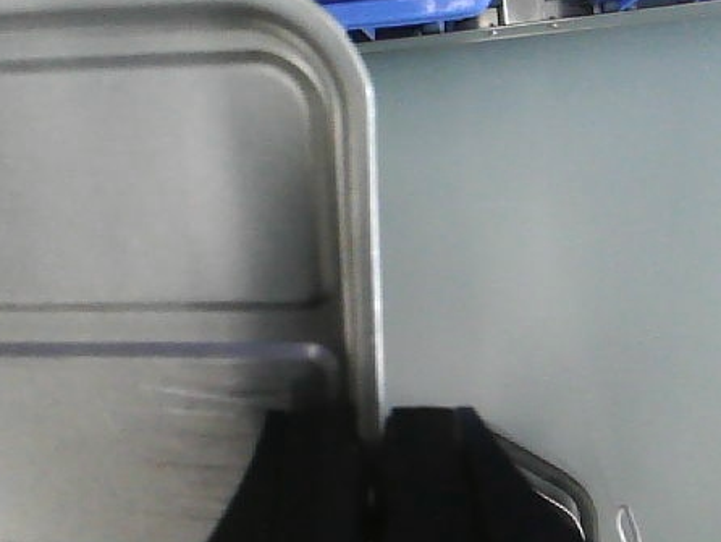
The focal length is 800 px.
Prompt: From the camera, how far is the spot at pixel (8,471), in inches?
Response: 5 inches.

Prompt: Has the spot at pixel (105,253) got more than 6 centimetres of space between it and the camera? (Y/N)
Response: Y.

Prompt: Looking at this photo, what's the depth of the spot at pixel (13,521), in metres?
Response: 0.14 metres.

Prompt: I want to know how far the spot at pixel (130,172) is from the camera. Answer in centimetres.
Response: 12 centimetres.

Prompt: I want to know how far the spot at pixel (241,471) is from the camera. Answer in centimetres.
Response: 13 centimetres.

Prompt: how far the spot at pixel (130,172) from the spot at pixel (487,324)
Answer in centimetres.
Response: 87 centimetres.

